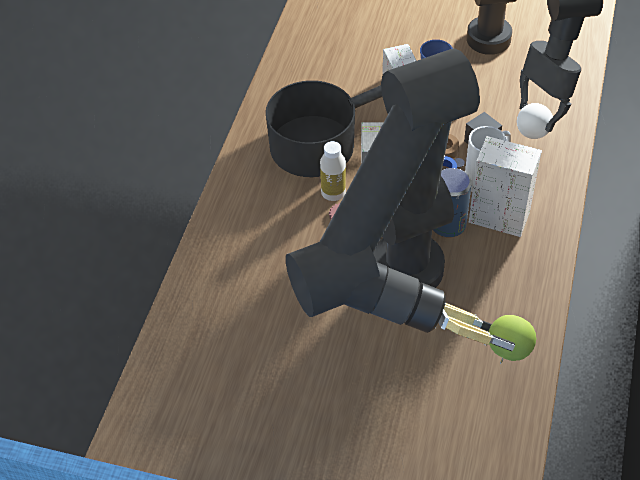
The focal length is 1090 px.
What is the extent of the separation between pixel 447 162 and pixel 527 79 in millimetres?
214

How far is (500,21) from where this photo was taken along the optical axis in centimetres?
224.5

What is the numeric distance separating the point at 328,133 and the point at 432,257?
1.262 feet

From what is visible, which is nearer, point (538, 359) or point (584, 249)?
point (538, 359)

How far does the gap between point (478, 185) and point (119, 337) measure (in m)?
1.122

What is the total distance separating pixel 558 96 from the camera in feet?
6.389

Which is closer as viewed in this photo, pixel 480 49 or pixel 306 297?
pixel 306 297

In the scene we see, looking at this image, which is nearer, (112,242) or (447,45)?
(447,45)

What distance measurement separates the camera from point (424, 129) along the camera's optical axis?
5.029 feet

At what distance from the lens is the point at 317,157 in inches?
80.27

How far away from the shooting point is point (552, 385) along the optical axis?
5.843 ft

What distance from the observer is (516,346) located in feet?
5.189

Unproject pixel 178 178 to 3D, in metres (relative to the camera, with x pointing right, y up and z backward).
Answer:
(-0.388, 0.169, -2.989)

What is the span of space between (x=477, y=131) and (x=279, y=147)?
37.0cm

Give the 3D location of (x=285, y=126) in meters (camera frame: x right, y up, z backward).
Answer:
(-0.068, 0.225, -2.164)

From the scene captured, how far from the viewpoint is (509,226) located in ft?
6.452

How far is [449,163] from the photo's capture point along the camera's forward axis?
2.079 m

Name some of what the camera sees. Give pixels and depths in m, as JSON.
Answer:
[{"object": "ball", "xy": [533, 120], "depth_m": 2.010}, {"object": "pot", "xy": [312, 122], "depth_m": 2.169}]
